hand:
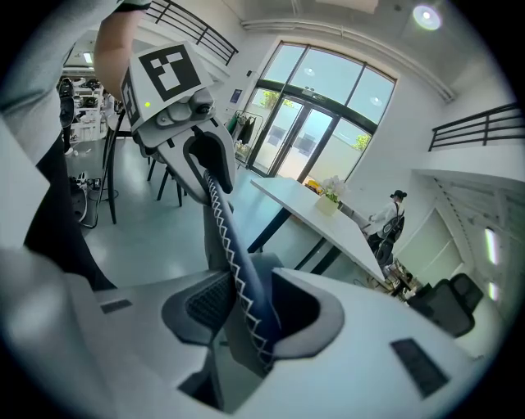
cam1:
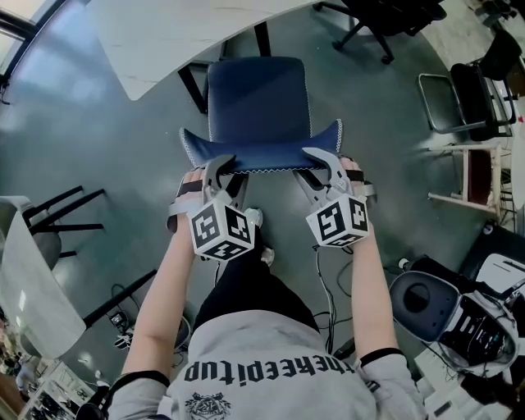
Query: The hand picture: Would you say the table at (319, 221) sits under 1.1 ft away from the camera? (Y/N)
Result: N
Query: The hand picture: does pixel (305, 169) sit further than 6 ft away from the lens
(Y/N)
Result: Y
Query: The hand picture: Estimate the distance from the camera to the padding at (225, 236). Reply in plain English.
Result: 0.3 ft from the camera.
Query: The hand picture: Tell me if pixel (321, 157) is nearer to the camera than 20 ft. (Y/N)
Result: Y
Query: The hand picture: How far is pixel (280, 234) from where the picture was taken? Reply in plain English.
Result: Its depth is about 5.6 ft.
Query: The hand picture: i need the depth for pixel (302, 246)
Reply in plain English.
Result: Pixel (302, 246) sits about 5.6 ft away.
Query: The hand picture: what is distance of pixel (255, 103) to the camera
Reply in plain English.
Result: 10.2 ft from the camera.
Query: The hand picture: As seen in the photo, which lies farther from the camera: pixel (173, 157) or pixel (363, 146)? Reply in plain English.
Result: Pixel (363, 146) is deeper.
